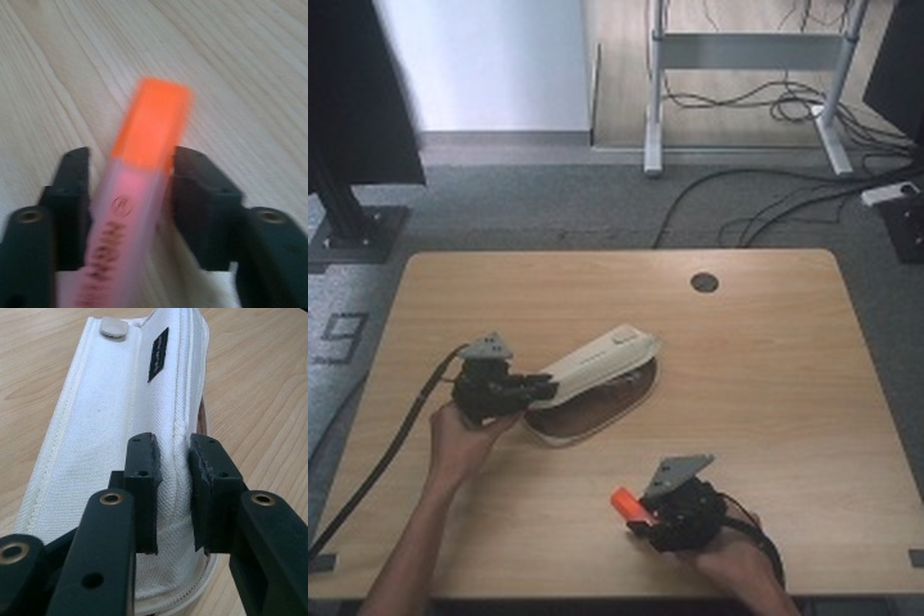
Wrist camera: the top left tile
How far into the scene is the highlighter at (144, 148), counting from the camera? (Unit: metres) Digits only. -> 0.095
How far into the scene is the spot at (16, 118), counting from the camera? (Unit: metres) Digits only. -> 0.124
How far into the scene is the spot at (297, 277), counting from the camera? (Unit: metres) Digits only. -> 0.053
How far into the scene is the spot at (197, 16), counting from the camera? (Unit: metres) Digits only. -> 0.153
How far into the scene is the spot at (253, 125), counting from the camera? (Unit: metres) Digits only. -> 0.130
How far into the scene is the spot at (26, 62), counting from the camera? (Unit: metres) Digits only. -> 0.136
